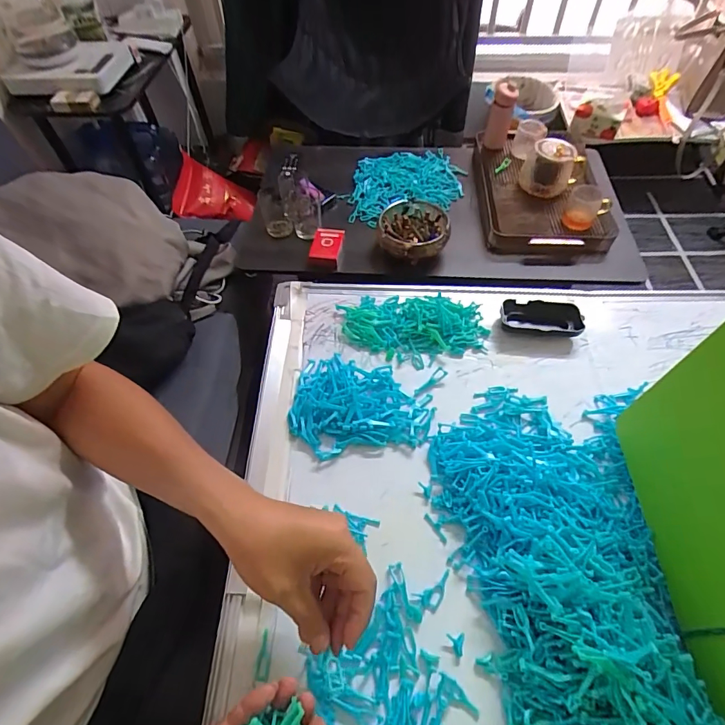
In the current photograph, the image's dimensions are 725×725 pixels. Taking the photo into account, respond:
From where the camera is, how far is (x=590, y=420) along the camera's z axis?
0.530 metres

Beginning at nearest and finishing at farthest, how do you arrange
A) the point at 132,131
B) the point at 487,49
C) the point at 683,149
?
1. the point at 132,131
2. the point at 683,149
3. the point at 487,49

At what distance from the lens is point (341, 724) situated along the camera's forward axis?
36.8 centimetres

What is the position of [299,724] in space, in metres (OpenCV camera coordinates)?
(-0.046, 0.263, 0.315)

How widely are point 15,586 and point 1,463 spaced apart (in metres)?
0.090

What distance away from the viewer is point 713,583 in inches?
17.97

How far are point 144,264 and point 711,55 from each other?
1.752 meters

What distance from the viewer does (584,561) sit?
1.285 ft

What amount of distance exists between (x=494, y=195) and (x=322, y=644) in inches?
34.24

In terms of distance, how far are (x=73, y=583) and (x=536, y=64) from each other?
2.004 meters

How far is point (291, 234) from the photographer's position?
933 mm

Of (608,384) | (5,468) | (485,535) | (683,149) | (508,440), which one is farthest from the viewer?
(683,149)

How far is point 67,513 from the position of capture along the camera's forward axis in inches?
15.46

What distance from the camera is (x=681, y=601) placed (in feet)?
1.544

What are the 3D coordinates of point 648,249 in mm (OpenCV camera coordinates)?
(961, -379, 1454)

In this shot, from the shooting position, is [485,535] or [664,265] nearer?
[485,535]

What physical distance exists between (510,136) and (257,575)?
107.2 cm

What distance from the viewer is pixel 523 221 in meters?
0.887

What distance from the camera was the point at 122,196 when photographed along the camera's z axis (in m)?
0.894

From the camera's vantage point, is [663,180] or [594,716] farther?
[663,180]

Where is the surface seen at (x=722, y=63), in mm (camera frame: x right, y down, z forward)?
(1023, -850, 1231)

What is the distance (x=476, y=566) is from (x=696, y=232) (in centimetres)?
159.1

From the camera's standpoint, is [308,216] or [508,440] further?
[308,216]
